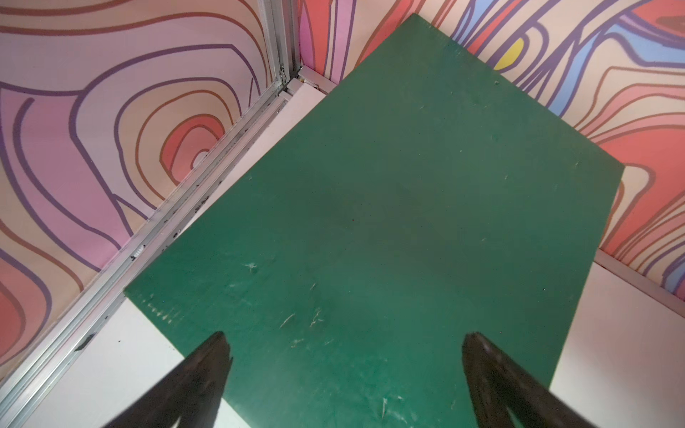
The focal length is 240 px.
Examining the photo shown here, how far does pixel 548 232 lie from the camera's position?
19.6 centimetres

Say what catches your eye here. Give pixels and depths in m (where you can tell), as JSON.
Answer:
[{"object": "green box", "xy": [389, 184], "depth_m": 0.189}, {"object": "aluminium frame rail", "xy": [147, 237]}]

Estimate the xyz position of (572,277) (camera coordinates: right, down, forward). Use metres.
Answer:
(0.178, 0.049, 0.187)

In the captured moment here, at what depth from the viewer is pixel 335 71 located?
1.202 ft

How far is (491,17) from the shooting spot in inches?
8.88

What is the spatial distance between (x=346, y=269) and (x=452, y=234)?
0.281ft

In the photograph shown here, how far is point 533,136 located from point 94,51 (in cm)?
37.4

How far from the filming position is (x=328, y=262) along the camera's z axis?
165 millimetres

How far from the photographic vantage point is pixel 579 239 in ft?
0.650

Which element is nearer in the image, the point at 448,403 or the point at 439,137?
the point at 448,403

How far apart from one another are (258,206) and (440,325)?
0.147 m

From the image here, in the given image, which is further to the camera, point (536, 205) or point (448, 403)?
point (536, 205)

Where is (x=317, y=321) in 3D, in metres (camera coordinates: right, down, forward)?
(-0.017, 0.067, 0.153)

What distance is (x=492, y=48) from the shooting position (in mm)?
243

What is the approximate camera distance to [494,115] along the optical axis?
0.224 m

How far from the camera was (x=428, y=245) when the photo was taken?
17.8 cm

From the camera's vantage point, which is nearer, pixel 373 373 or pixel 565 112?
pixel 373 373

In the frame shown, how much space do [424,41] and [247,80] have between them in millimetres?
249
